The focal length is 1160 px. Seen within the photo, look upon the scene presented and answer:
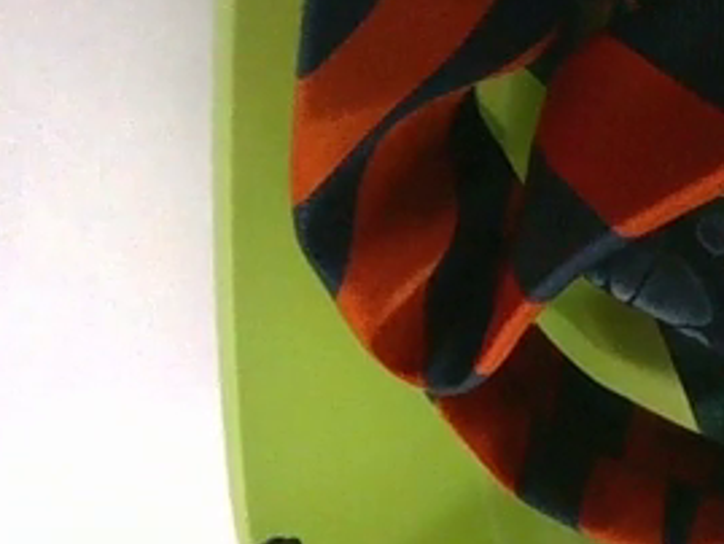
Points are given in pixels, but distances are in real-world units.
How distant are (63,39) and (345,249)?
0.08 metres

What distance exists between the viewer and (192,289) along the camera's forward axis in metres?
0.34

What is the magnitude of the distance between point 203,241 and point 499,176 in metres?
0.10

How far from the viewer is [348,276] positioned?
25.1 cm

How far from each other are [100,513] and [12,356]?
0.08 m

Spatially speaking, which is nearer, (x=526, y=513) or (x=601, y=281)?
(x=601, y=281)

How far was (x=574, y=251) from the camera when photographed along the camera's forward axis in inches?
7.54

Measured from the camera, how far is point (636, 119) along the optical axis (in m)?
0.19

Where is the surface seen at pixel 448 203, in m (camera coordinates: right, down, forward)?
(0.020, -0.015, 0.261)

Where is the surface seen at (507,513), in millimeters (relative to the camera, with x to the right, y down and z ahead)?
(38, 63, 297)

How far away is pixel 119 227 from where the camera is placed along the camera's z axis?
1.032ft

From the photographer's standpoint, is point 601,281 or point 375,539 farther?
point 375,539

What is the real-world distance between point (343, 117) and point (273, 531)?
11.4cm

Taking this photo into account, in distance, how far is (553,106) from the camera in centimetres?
21.9

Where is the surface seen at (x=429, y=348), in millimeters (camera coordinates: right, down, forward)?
(15, 17, 255)

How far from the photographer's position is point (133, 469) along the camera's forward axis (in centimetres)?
37.9

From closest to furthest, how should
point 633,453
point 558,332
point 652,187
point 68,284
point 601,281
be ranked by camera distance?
point 652,187
point 601,281
point 633,453
point 558,332
point 68,284

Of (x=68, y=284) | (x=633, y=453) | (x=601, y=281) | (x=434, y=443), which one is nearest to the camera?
(x=601, y=281)

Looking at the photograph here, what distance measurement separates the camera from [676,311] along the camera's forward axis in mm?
209

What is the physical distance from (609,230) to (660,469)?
0.07 meters

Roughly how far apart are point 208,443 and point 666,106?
24.0 centimetres

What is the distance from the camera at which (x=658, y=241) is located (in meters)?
0.21

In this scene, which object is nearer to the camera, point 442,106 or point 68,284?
point 442,106
